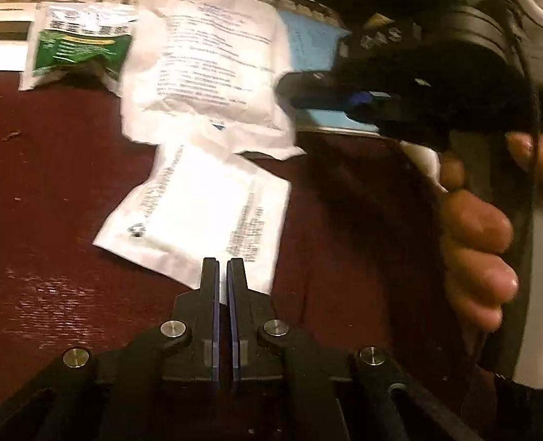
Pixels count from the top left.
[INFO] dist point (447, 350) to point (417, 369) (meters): 0.039
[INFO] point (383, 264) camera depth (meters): 0.190
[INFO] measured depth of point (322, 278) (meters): 0.164
